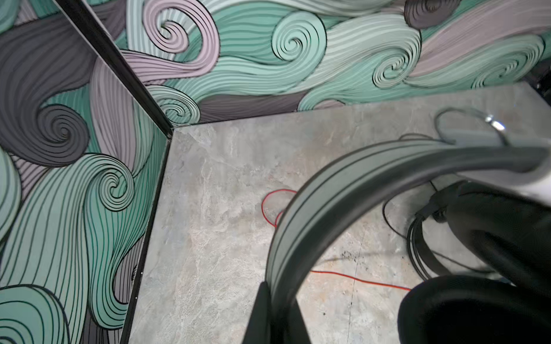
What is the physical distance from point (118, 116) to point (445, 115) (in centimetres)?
90.4

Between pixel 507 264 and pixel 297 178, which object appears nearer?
pixel 507 264

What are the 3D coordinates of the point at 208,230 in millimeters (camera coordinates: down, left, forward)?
(138, 167, 490)

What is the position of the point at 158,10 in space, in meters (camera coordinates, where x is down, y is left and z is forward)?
(-0.327, 0.253, 0.435)

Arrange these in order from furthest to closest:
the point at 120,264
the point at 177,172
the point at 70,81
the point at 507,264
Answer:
the point at 177,172 > the point at 120,264 > the point at 70,81 > the point at 507,264

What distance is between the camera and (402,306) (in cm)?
16.3

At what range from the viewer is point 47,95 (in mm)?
354

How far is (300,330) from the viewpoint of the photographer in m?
0.06

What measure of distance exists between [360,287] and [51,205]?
597 mm

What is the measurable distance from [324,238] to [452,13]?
0.68 meters

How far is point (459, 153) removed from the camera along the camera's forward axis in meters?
0.07

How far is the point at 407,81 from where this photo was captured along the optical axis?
2.029ft

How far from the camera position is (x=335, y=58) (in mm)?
552

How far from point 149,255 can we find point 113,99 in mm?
373

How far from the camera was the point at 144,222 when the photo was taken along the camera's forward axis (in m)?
0.55

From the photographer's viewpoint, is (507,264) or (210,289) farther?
(210,289)

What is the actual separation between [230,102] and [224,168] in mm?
207

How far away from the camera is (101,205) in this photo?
0.43 meters

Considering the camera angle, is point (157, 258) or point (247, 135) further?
point (247, 135)

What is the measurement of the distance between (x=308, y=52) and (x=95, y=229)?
634 millimetres

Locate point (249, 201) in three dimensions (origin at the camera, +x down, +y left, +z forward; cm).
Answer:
(7.4, 6.9, 51.6)

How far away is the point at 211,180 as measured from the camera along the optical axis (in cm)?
55.8

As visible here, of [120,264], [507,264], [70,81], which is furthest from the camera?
[120,264]
